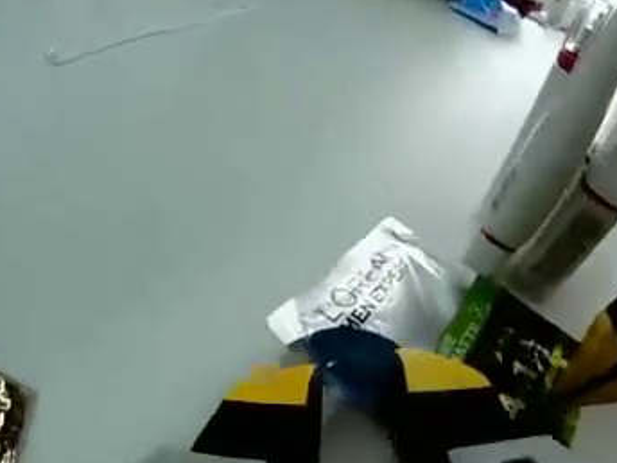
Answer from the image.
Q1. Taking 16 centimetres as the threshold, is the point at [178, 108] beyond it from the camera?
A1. Yes

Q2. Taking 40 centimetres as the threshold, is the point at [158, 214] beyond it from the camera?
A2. No

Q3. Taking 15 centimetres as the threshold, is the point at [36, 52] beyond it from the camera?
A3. Yes

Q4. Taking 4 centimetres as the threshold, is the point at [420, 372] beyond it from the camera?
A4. Yes

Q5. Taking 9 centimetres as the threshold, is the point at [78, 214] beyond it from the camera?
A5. Yes

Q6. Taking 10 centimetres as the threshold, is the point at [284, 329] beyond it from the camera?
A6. Yes

